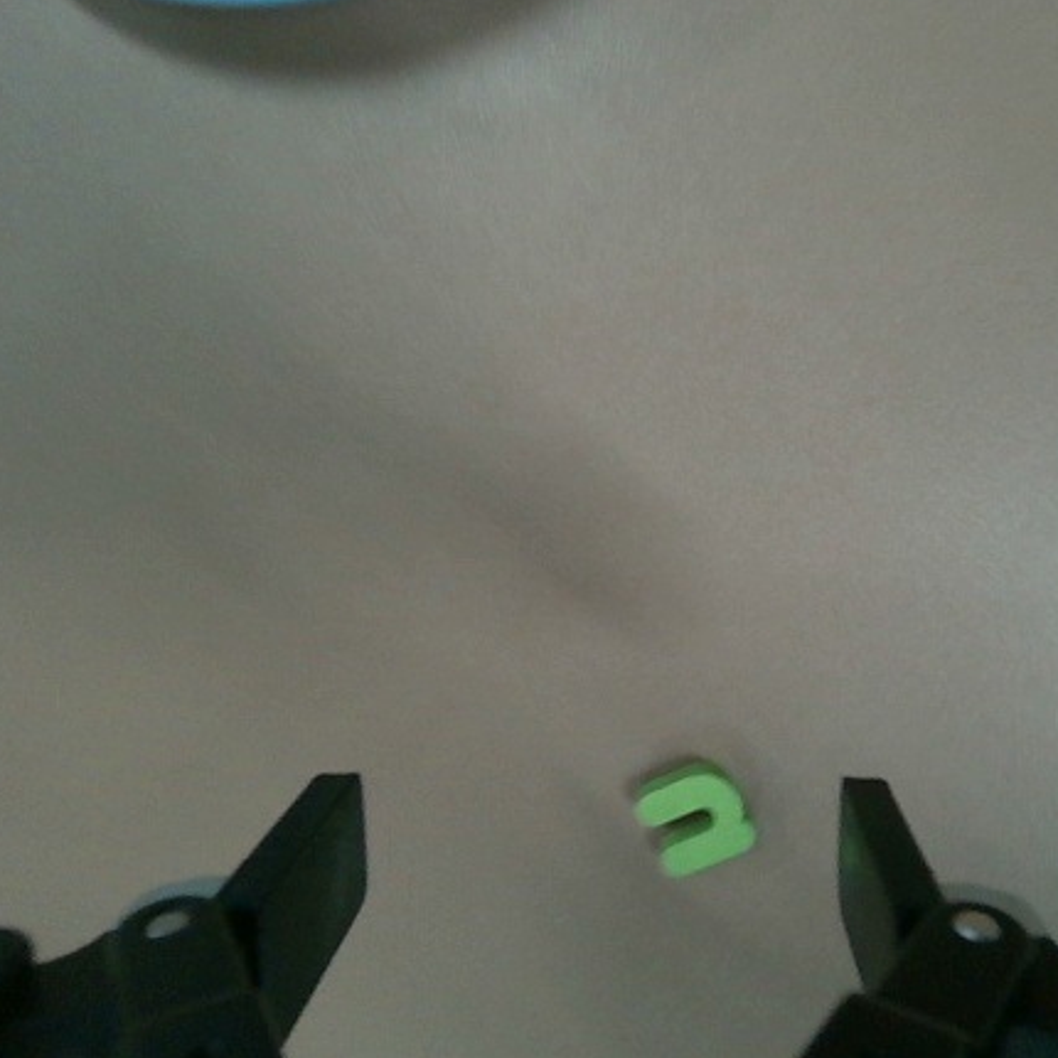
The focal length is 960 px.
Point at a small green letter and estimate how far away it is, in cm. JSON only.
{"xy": [692, 803], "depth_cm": 23.0}
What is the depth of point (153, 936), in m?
0.106
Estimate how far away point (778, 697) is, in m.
0.231
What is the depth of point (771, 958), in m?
0.239
